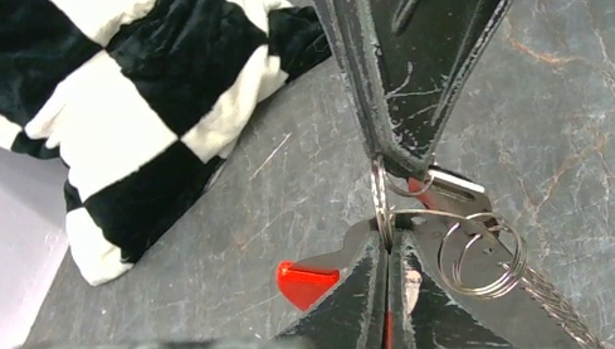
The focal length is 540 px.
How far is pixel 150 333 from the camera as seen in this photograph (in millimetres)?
581

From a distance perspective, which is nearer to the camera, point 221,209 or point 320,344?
point 320,344

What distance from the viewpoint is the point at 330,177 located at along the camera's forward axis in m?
0.55

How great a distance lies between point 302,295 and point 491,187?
0.30m

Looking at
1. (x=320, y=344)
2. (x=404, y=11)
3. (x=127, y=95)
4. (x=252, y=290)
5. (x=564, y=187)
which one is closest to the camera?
(x=320, y=344)

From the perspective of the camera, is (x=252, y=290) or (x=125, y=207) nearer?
(x=252, y=290)

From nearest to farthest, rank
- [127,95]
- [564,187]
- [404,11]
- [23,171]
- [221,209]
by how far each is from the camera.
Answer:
[404,11] < [564,187] < [127,95] < [221,209] < [23,171]

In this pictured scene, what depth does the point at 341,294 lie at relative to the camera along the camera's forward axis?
101 mm

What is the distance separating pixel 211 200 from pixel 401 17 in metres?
0.52

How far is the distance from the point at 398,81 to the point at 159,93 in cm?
47.8

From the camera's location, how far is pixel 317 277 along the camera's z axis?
0.586 ft

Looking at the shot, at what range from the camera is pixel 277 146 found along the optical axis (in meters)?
0.63

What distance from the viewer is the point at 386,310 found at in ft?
0.31

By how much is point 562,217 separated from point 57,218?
667 millimetres

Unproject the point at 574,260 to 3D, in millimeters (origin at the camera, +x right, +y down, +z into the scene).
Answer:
(191, 62, 365)

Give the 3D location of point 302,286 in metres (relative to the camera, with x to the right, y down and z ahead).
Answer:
(-0.001, 0.037, 0.184)

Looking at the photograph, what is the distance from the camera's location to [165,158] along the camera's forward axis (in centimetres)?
59.6

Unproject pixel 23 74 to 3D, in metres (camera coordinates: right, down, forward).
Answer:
(-0.284, -0.101, 0.603)

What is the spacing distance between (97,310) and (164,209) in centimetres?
13.5

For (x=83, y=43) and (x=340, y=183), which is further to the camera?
(x=83, y=43)

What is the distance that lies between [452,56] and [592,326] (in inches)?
10.82

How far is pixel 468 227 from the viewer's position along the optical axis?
0.488 feet

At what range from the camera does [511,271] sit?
0.509ft
